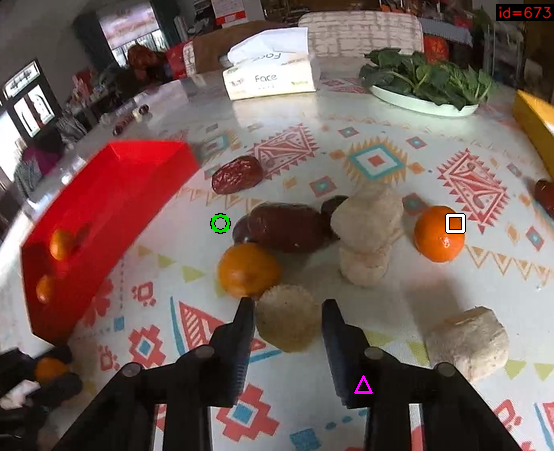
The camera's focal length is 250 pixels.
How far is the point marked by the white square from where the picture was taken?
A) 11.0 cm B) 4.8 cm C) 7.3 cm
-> A
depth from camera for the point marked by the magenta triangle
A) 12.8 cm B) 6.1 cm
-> B
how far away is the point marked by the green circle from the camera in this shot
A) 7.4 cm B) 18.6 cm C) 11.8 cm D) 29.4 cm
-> B
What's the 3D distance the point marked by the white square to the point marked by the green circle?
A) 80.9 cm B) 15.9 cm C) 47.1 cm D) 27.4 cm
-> B
